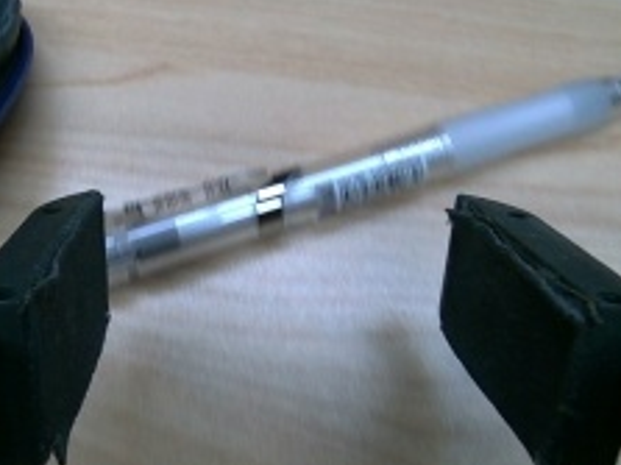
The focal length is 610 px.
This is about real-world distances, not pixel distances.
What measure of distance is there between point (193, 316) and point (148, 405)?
19 millimetres

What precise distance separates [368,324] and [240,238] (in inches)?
1.23

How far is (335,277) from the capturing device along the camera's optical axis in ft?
0.414

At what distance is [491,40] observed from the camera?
0.517ft

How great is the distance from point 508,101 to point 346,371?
0.074 meters

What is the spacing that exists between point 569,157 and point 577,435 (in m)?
0.085

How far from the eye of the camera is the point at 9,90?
0.119 metres

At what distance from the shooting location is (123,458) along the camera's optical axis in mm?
106

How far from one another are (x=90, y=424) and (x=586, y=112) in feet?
0.412

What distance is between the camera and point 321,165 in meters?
0.134

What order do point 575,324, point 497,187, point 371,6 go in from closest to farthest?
point 575,324
point 497,187
point 371,6

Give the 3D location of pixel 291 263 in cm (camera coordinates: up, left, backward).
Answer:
(-0.6, 0.4, -12.6)

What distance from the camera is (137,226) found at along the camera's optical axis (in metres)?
0.121

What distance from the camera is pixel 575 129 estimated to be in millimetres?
146

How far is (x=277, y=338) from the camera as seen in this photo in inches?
4.70

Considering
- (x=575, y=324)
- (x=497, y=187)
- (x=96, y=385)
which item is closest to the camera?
(x=575, y=324)

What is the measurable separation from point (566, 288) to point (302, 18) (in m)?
0.107

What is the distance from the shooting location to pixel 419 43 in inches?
6.11

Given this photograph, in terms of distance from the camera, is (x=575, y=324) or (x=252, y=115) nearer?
(x=575, y=324)

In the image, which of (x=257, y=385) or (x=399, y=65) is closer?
(x=257, y=385)

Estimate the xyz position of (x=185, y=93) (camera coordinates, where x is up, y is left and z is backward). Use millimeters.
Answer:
(34, 30, -142)

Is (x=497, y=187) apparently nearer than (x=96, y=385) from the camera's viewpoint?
No

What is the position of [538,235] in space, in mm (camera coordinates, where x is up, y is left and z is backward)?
(0, -30, -86)
